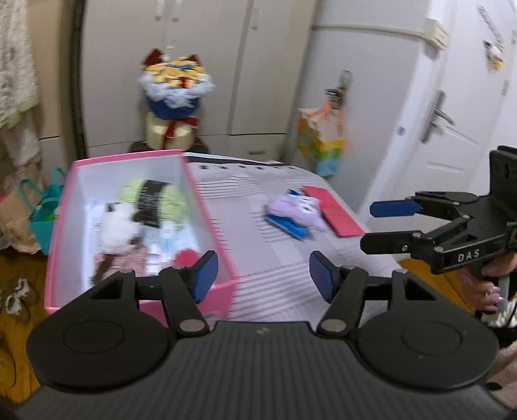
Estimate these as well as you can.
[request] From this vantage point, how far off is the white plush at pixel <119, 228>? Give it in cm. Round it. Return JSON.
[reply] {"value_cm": 30}
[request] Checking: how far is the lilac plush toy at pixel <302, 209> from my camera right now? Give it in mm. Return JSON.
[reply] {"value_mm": 441}
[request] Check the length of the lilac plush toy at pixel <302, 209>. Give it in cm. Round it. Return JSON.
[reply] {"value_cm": 10}
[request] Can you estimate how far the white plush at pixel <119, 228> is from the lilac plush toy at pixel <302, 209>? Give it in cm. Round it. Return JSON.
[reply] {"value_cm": 31}
